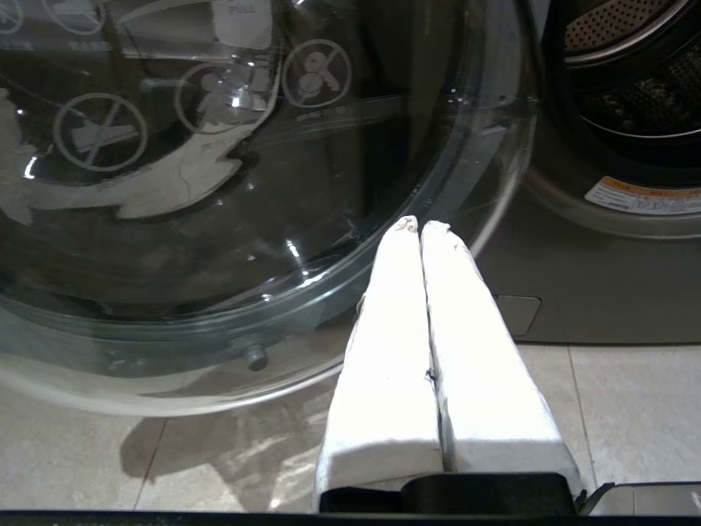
What's the depth to the surface at 644,337, in cm? Number only. 79.7
Can you tell how far the surface at 601,211 is from the camera, in cm? Number only. 60.8
Quick one: the surface at 285,454 or the surface at 569,195, which is farther out from the camera? surface at 285,454
how far away is the surface at 586,75 from the camera in this shot
Give it in cm. Number only. 96.6
